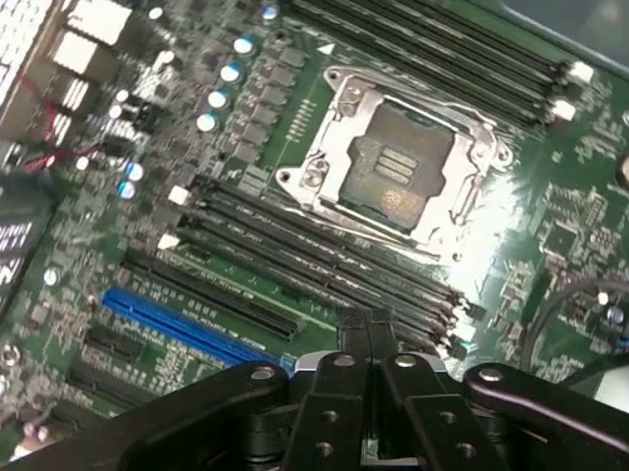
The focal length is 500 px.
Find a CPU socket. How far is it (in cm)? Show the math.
Position in the image: (393, 168)
Opposite edges: (318, 132), (476, 196)
Span in pixels = sqrt((476 - 318)**2 + (196 - 132)**2) = 170 px
Real span ~ 8.5 cm
Depth = focal length * real span / span in pixels = 500 * 8.5 / 170 = 25.0 cm
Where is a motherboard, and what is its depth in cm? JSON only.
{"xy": [358, 141], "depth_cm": 24.5}
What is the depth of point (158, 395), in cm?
24.3
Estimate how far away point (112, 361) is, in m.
0.243
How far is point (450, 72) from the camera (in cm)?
24.9
